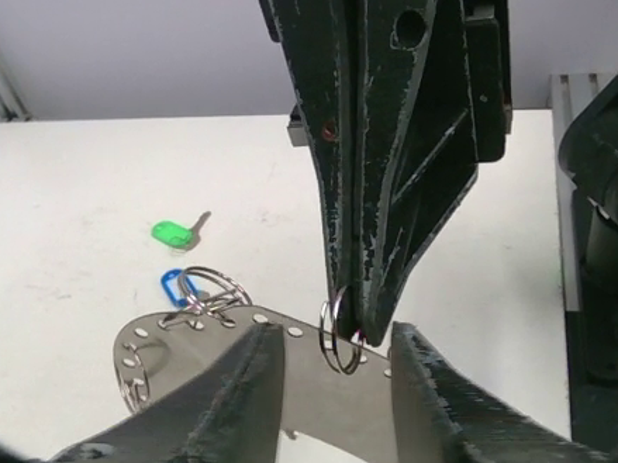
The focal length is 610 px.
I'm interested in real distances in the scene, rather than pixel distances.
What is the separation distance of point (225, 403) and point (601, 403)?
0.357 metres

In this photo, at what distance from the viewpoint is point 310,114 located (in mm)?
171

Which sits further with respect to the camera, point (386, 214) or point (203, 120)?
point (203, 120)

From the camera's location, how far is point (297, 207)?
586mm

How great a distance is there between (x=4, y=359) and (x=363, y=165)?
1.457 feet

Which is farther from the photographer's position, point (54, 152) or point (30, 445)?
point (54, 152)

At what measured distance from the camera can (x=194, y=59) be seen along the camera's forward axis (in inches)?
30.42

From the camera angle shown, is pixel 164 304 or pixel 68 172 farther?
pixel 68 172

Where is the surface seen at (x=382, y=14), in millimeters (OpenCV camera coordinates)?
(19, -56, 161)

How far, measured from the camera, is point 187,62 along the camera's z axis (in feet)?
2.549

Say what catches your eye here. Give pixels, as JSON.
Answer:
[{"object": "keyring", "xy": [138, 393]}, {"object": "small silvery split ring", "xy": [344, 338]}]

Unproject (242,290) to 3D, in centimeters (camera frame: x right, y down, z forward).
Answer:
(-5.4, 4.9, 50.7)

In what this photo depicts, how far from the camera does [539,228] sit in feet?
1.655

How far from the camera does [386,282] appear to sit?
167mm

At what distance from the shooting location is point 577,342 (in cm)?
41.5

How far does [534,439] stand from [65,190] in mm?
679

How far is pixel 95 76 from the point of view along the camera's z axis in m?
0.828

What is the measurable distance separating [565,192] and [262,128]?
1.119 ft
